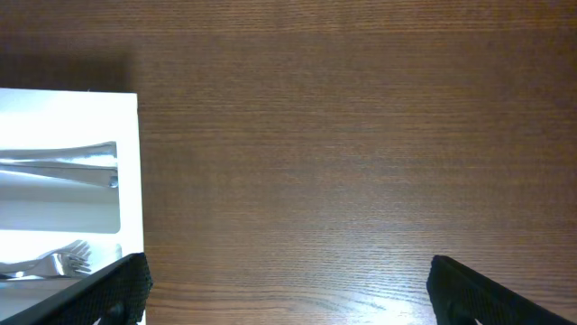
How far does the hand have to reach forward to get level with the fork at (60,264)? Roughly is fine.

15 cm.

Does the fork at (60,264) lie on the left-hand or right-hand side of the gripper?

Left.

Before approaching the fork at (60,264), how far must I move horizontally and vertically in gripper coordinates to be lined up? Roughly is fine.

Left by 22 cm, then down by 14 cm.

